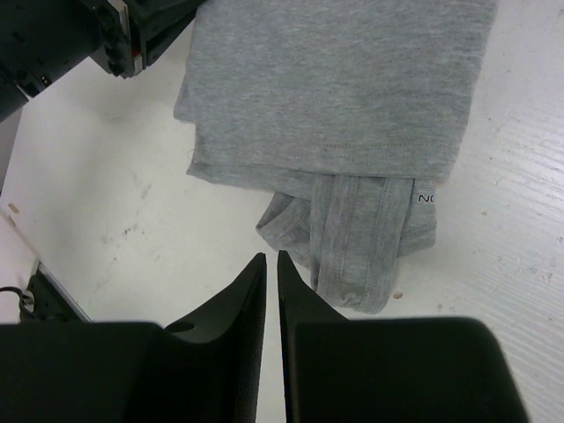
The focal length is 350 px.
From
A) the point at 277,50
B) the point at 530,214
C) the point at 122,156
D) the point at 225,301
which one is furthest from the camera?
the point at 122,156

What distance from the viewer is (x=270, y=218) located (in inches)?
10.14

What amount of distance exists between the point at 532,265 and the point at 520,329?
0.116ft

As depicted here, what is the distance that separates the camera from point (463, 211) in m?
0.200

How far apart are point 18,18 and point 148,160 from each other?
0.520 ft

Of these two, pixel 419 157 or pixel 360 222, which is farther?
pixel 360 222

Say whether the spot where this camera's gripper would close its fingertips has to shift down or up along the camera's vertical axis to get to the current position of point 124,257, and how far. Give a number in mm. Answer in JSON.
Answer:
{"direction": "down", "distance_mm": 25}

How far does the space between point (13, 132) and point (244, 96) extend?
0.425 metres

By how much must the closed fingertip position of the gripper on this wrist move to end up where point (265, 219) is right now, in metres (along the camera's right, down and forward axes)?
(-0.008, -0.015, 0.108)

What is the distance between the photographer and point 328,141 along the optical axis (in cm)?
21.8

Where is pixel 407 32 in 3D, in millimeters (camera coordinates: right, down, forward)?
(69, -102, 192)

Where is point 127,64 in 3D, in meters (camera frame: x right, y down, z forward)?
(-0.111, -0.107, 0.245)

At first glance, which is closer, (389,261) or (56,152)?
(389,261)

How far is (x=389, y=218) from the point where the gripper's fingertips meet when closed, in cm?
8.7

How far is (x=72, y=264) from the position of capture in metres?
0.403

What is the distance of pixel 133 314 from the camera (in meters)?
0.347

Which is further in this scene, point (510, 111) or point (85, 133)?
point (85, 133)

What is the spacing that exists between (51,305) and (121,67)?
0.310 m

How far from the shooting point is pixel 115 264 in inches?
14.25

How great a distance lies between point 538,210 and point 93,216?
0.400 meters

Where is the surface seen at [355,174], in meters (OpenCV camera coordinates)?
(0.043, -0.024, 0.208)

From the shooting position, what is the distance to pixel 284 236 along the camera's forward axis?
0.828ft

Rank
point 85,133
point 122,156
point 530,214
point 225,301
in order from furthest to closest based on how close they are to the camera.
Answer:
point 85,133 → point 122,156 → point 530,214 → point 225,301

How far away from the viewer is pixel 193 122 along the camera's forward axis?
30.7cm

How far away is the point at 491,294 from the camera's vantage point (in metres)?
0.193

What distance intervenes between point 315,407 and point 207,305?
6.7cm

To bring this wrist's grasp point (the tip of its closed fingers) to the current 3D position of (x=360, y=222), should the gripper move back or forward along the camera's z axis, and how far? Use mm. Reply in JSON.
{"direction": "forward", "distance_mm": 62}
